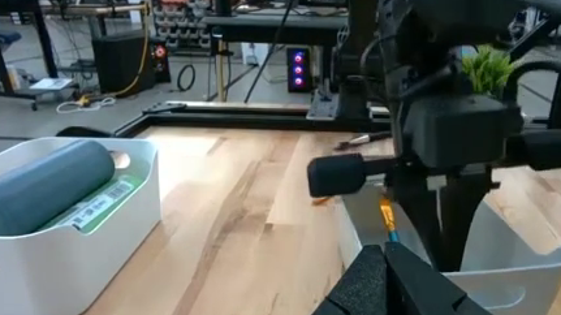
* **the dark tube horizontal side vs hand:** left
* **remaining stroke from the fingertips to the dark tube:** 225mm
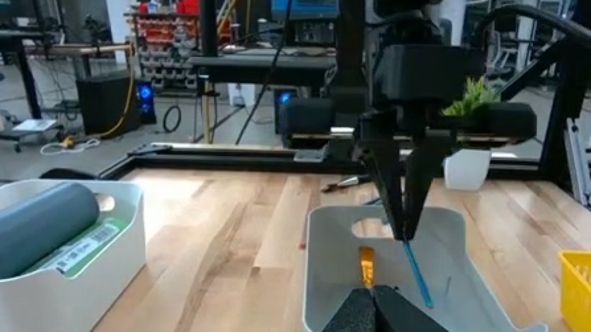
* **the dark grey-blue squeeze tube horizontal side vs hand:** left
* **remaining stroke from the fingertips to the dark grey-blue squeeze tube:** 219mm
